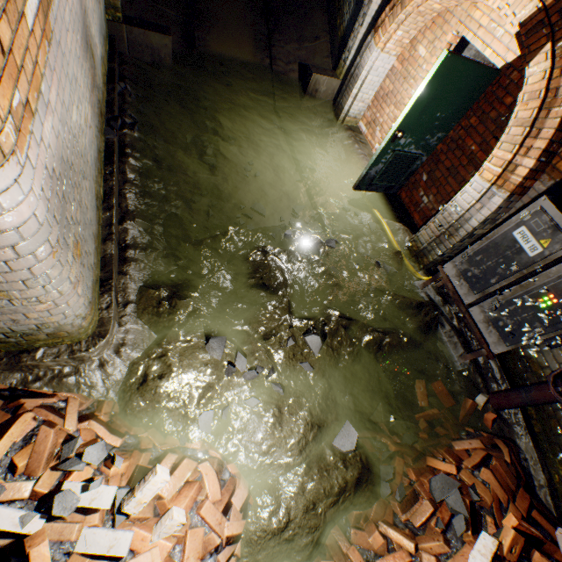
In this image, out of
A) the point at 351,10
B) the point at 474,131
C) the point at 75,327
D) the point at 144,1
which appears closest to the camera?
the point at 75,327

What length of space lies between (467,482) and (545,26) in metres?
4.62

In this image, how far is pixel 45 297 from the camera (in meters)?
1.62

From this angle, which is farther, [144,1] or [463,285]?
[144,1]

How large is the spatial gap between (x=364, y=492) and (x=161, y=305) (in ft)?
8.66

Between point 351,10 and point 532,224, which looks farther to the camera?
point 351,10

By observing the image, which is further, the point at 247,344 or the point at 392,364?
the point at 392,364

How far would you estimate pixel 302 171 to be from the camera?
211 inches

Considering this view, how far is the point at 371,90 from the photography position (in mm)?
5539

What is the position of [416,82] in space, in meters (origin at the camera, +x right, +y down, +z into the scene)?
(2.30, -3.36, 4.76)

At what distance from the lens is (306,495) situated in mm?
2367

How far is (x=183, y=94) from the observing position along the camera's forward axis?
5.35 meters

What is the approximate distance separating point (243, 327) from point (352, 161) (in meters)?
4.28

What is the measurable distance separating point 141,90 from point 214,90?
1.72 metres

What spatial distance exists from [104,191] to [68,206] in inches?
60.3

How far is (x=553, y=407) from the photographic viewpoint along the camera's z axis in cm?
310

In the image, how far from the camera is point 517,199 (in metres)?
3.41

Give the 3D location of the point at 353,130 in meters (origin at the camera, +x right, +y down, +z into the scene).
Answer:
(1.56, -3.24, 6.05)

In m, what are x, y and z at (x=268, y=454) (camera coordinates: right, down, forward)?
(-0.11, 1.54, 2.49)

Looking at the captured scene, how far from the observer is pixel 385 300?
13.1 feet

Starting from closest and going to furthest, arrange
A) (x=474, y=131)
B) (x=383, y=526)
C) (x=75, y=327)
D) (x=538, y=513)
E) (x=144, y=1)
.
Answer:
1. (x=75, y=327)
2. (x=383, y=526)
3. (x=538, y=513)
4. (x=474, y=131)
5. (x=144, y=1)

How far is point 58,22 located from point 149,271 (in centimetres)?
203

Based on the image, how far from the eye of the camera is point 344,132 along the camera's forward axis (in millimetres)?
5988
